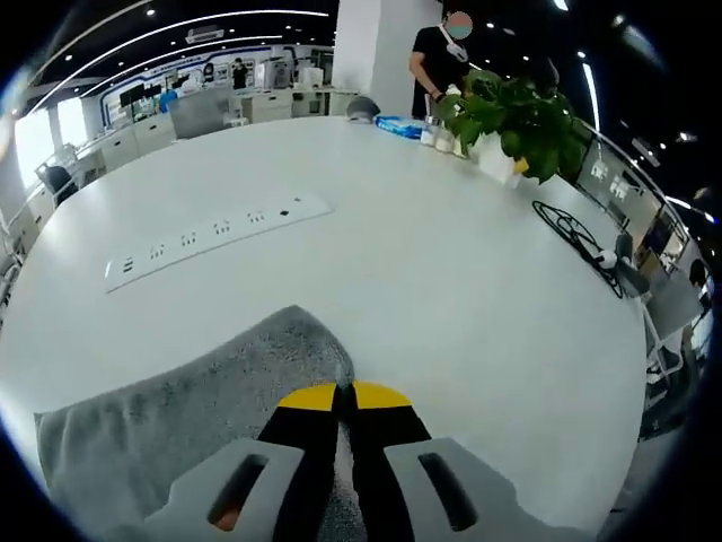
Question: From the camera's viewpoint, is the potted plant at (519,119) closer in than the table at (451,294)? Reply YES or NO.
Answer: NO

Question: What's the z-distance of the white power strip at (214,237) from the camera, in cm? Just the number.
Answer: 22.8

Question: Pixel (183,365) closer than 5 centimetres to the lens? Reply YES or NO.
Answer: NO

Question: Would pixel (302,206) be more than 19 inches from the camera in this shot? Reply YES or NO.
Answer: NO

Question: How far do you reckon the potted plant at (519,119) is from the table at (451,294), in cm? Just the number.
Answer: 44.4

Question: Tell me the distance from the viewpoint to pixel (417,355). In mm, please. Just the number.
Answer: 165

